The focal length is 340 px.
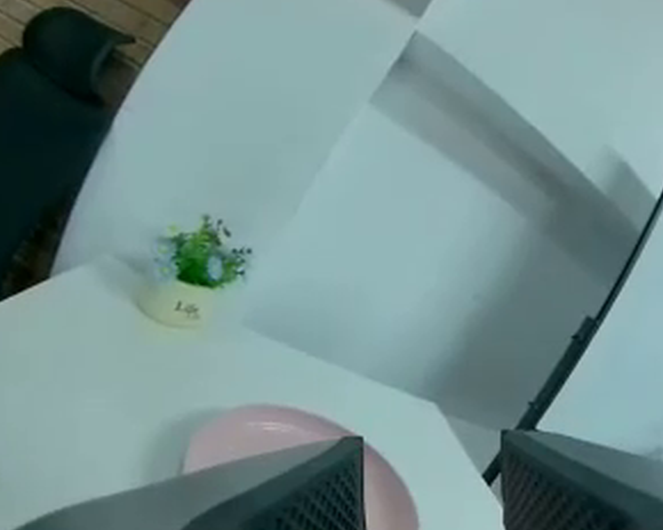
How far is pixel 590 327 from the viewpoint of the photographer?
65.6 cm

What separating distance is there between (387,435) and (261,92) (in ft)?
2.24

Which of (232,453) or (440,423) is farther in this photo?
(440,423)

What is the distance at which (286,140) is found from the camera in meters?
0.67

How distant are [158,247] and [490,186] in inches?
31.72

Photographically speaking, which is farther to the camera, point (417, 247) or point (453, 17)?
point (417, 247)

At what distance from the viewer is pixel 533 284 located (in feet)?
3.11

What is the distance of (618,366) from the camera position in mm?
690

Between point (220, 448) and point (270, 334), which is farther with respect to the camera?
point (270, 334)

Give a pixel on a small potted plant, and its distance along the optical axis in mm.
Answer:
[190, 268], 552 mm

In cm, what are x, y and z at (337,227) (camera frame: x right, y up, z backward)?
(1.3, 9.6, -89.1)

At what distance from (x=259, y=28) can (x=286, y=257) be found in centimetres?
52.0

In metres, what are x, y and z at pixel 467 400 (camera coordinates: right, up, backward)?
(0.428, -0.455, -1.025)

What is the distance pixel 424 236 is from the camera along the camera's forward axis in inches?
35.62

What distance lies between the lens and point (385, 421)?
633mm

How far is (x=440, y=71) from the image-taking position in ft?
2.47

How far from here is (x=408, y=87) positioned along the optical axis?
2.695 ft

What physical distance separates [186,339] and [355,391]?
340mm
